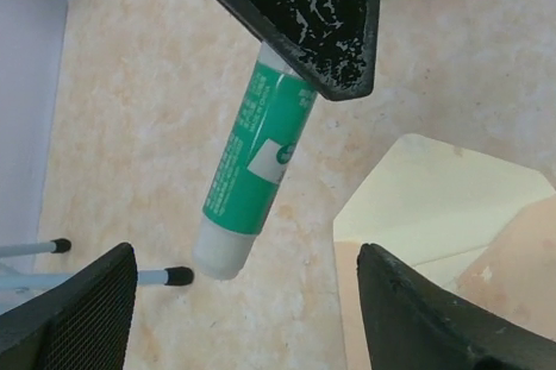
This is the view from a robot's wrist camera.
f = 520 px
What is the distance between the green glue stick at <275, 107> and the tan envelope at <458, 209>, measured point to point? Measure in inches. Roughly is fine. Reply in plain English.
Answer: Approximately 10 in.
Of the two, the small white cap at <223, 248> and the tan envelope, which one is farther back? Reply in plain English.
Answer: The tan envelope sits farther back.
